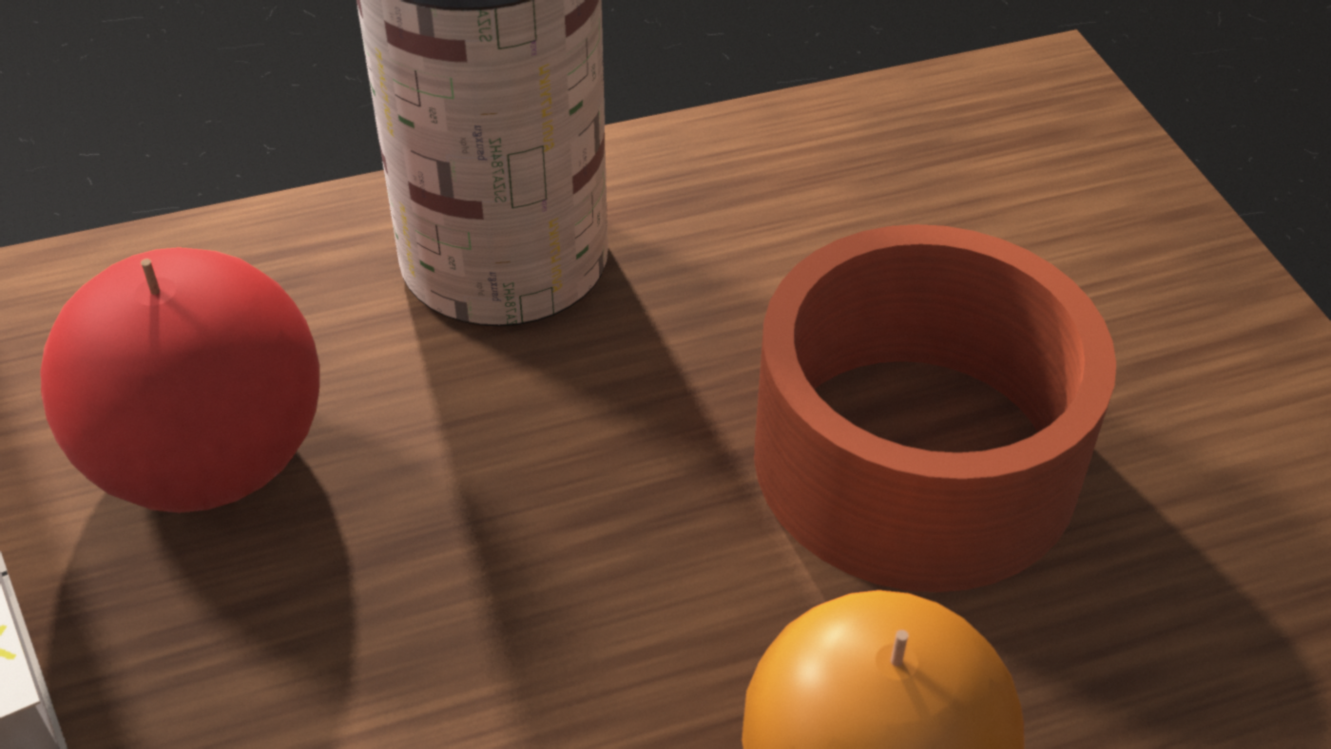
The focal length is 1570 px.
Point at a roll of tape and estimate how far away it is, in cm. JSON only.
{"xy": [953, 325], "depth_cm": 46.0}
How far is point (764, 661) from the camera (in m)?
0.354
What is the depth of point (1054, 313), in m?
0.428
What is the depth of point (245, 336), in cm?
39.8
